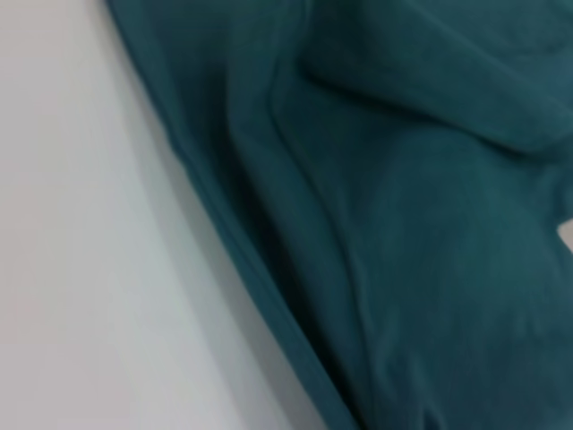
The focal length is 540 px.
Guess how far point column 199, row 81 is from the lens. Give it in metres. 0.246
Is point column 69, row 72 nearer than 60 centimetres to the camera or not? yes
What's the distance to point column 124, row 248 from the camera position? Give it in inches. 8.0
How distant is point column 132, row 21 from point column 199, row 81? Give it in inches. 1.6
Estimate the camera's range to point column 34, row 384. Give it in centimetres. 17.4
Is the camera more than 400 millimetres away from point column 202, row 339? no
